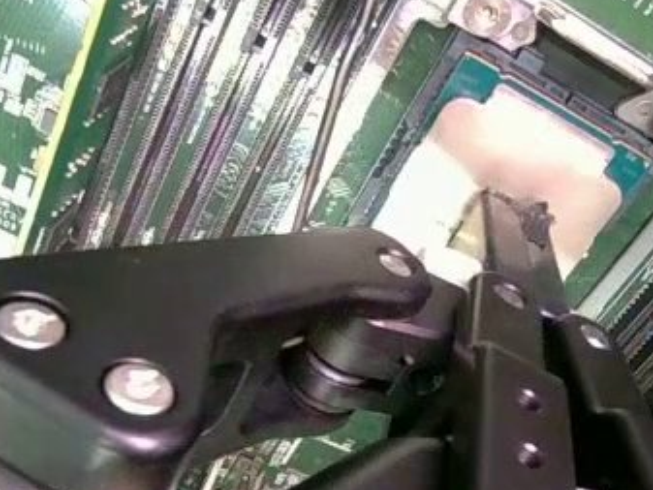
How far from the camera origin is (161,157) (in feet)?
0.552

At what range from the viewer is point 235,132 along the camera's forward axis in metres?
0.164

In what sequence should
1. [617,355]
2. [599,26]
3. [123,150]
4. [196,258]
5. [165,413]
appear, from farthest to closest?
[123,150] → [599,26] → [617,355] → [196,258] → [165,413]

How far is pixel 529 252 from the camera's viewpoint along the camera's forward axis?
14.1cm

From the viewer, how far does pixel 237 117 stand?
6.38 inches

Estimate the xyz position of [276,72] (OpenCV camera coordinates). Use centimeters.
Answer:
(-0.9, -3.4, 15.6)

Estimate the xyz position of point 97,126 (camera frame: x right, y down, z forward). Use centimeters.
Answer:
(-4.3, -2.2, 15.5)

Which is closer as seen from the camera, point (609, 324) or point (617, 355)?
point (617, 355)

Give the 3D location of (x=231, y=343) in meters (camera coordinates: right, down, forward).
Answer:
(-0.011, 0.012, 0.091)

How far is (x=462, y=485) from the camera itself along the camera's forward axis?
0.240 ft

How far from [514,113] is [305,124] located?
0.043m

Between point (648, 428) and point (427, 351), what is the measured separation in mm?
33

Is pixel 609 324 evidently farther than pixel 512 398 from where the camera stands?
Yes

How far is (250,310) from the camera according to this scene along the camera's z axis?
91mm

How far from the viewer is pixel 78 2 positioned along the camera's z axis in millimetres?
157

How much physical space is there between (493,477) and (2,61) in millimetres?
135

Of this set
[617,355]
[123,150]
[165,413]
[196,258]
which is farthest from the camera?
[123,150]

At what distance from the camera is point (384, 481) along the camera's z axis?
0.249 ft

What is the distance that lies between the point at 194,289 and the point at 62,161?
0.065m

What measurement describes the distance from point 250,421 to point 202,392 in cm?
3.2

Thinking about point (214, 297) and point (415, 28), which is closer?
point (214, 297)

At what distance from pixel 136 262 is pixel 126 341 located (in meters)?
0.014

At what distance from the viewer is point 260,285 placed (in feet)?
0.311
